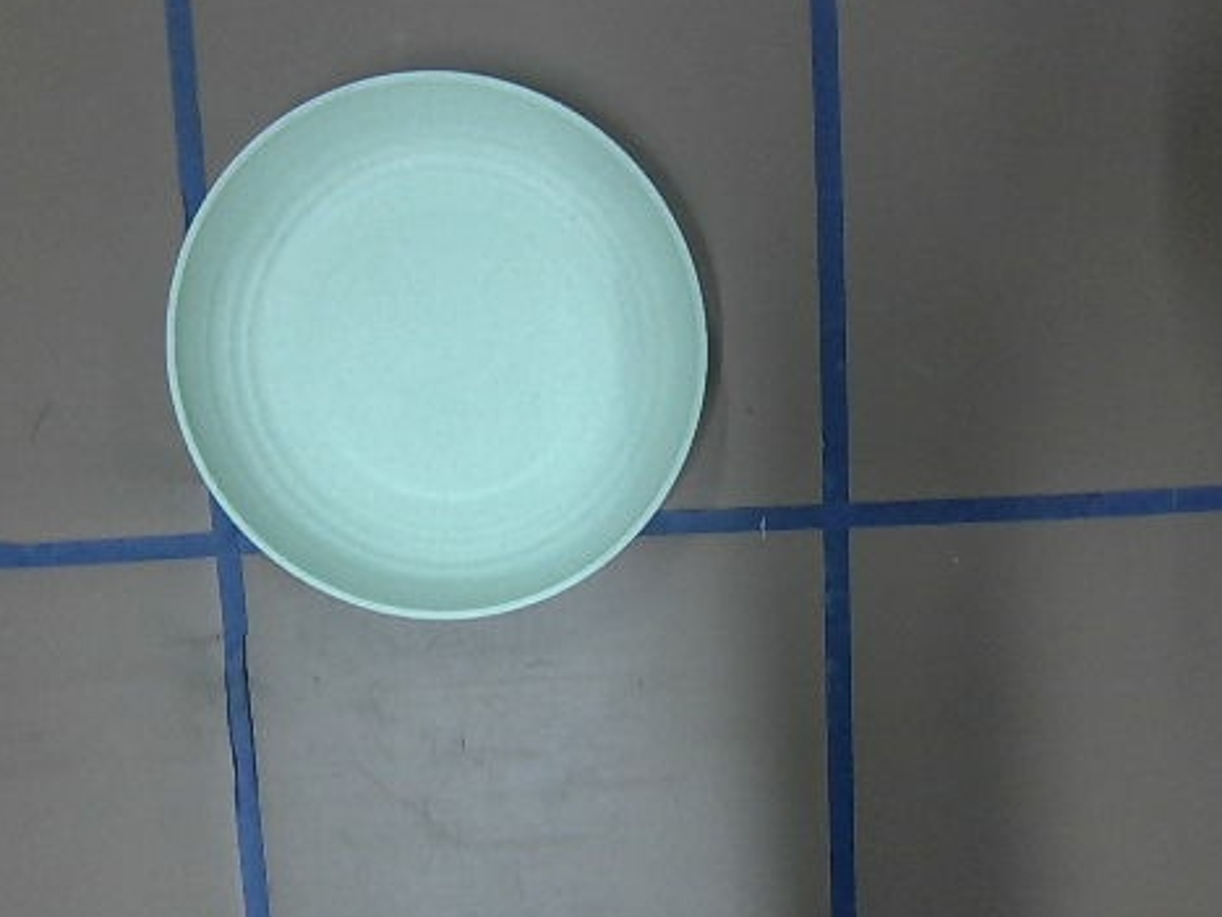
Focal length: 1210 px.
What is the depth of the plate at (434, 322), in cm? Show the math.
Actual size ≈ 19.7 cm
Edges: (437, 74), (437, 615)
Apparent size = 615 − 74 = 541 px
Depth = focal length × actual size / apparent size = 1210 × 19.7 / 541 = 44.1 cm
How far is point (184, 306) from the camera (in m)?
0.444
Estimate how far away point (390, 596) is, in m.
0.461
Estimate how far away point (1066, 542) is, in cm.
47.2
